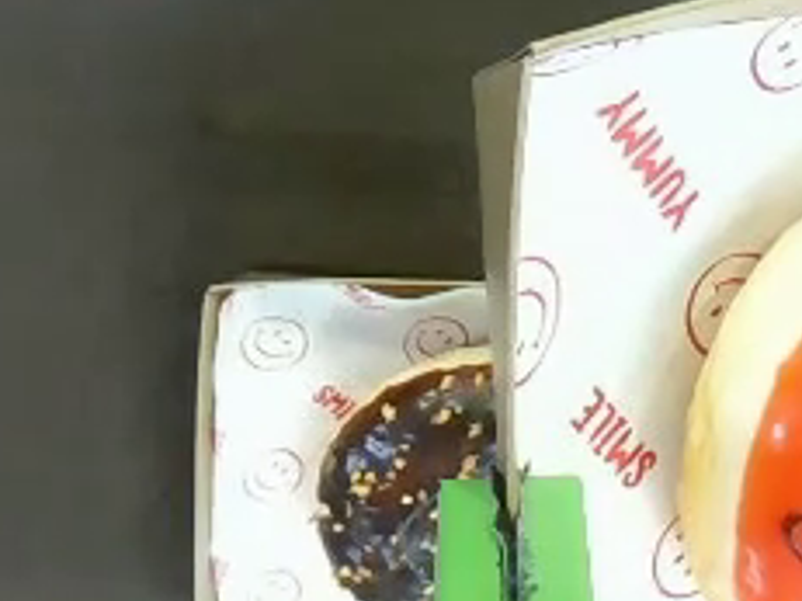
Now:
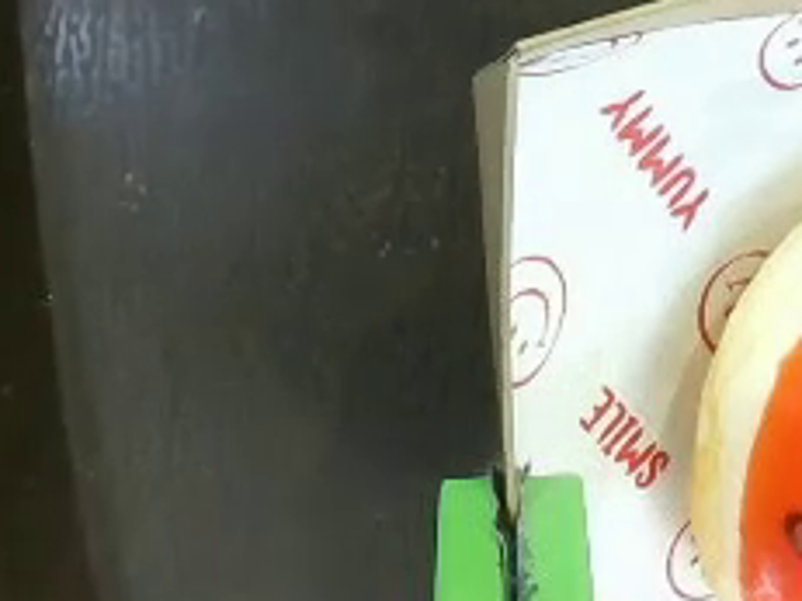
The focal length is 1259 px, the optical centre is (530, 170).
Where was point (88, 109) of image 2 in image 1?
out of view
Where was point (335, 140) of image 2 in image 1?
out of view
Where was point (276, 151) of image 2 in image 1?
out of view
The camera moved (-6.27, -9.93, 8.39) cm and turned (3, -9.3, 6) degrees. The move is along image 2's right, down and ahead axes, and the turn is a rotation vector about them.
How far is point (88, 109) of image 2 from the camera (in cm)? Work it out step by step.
Match in image 1: out of view, so can't triangulate
Estimated depth ≈ 22.3 cm
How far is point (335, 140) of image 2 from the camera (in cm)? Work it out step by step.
Match in image 1: out of view, so can't triangulate
Estimated depth ≈ 22.5 cm
